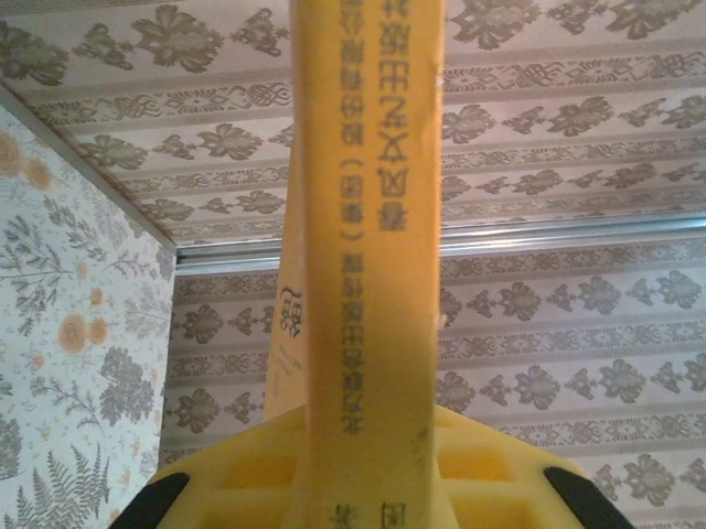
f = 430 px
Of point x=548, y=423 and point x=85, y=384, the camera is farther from point x=548, y=423.
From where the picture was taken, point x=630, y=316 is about 709mm away.
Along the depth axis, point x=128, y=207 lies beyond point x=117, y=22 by 224mm.
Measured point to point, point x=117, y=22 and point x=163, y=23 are 36mm apart.
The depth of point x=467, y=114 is 475mm.
